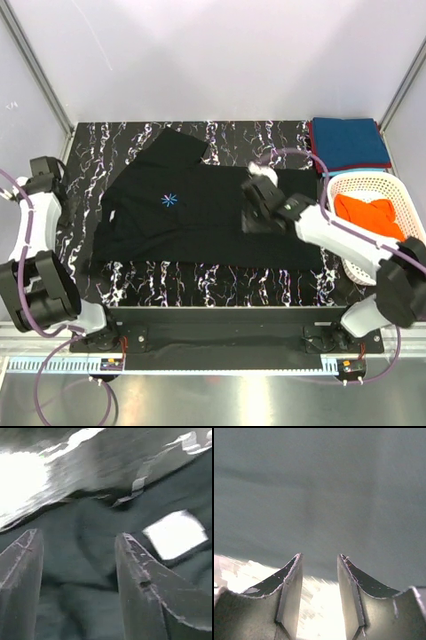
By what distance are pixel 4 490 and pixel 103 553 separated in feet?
0.285

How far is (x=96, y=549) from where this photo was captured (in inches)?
10.83

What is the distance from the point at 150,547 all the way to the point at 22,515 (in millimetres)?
100

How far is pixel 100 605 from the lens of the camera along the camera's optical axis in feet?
0.981

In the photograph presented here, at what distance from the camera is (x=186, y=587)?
0.317 ft

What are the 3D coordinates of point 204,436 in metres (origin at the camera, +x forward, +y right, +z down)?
(0.255, 0.068, -0.068)

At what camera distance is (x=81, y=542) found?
0.269m

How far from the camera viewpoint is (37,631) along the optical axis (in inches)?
11.54

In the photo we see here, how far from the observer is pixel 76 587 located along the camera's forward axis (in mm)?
285

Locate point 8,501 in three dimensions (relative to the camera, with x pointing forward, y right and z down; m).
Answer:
(0.242, -0.065, -0.021)

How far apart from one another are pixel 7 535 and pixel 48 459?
0.198 ft

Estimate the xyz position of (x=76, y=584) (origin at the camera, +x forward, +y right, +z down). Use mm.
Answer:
(284, -22, 37)

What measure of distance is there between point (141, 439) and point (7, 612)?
18.2 cm

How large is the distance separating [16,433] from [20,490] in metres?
0.038

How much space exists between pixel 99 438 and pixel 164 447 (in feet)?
0.151

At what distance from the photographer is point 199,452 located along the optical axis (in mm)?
259

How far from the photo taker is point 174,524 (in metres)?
0.281

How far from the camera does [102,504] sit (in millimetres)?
259
